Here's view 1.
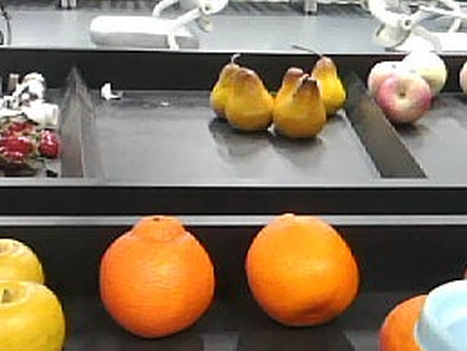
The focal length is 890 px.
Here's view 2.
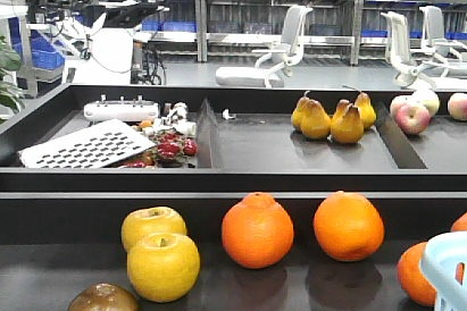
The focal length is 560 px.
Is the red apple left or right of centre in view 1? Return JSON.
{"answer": "right"}

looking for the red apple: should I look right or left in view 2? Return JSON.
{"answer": "right"}

